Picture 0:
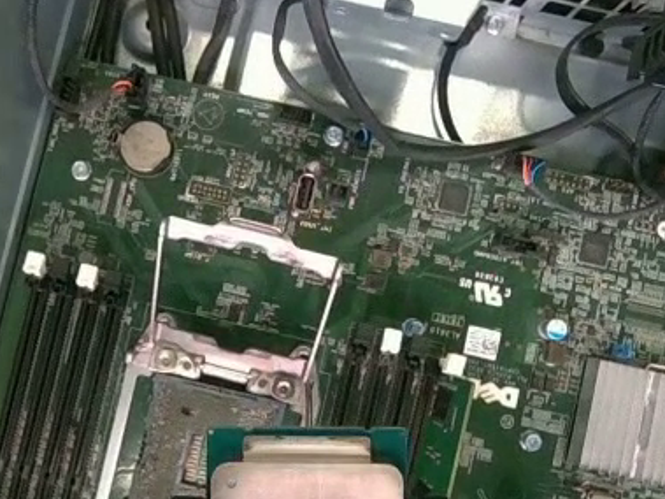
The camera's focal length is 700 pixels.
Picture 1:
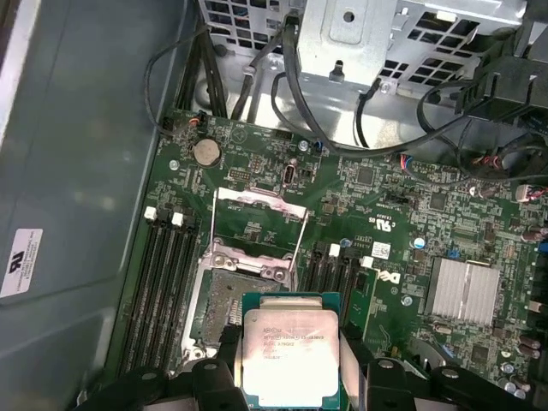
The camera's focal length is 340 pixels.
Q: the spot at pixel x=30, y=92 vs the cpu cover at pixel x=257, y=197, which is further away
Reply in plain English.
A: Looking at the spot at pixel x=30, y=92 and the cpu cover at pixel x=257, y=197, the one further back is the cpu cover at pixel x=257, y=197.
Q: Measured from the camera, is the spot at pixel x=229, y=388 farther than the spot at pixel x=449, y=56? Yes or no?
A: no
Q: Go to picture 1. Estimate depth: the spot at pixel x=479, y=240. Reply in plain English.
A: The camera sees the spot at pixel x=479, y=240 at a depth of 10.1 inches.
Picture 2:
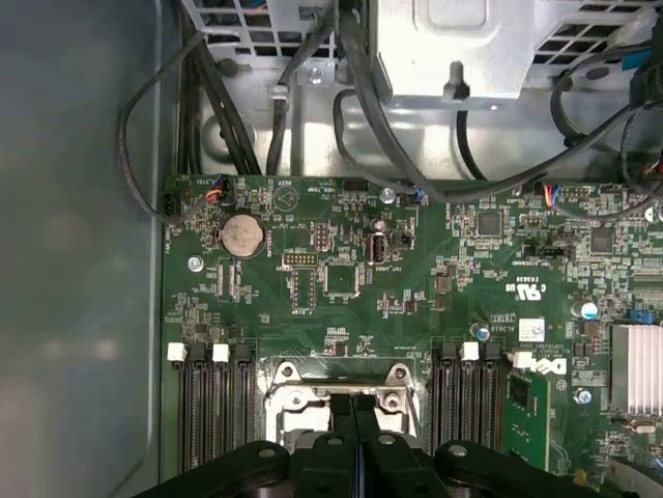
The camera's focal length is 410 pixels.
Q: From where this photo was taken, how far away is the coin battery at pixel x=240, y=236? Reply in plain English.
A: The range from the camera to the coin battery at pixel x=240, y=236 is 7.8 inches.
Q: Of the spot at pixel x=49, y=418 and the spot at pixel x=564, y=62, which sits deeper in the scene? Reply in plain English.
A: In terms of distance to the camera, between the spot at pixel x=49, y=418 and the spot at pixel x=564, y=62 the larger belongs to the spot at pixel x=564, y=62.
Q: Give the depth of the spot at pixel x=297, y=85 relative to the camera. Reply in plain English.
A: The spot at pixel x=297, y=85 appears at a camera distance of 8.6 inches.
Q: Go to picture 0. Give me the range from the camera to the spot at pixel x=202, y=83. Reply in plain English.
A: Looking through the camera, the spot at pixel x=202, y=83 is about 11.3 inches away.
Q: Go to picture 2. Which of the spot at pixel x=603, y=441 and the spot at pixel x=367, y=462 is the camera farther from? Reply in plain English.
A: Out of the spot at pixel x=603, y=441 and the spot at pixel x=367, y=462, the one further from the camera is the spot at pixel x=603, y=441.
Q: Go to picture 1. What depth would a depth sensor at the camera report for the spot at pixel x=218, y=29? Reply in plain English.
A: Looking through the camera, the spot at pixel x=218, y=29 is about 10.1 inches away.
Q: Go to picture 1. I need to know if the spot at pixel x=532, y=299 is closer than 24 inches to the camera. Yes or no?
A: yes
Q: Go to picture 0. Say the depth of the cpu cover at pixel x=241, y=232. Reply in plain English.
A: The depth at the cpu cover at pixel x=241, y=232 is 10.4 inches.
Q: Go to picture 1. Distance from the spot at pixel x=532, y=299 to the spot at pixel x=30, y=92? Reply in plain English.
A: The straight-line distance between the spot at pixel x=30, y=92 and the spot at pixel x=532, y=299 is 13.0 inches.
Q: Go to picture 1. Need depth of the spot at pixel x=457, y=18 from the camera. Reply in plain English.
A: The estimated depth of the spot at pixel x=457, y=18 from the camera is 7.6 inches.
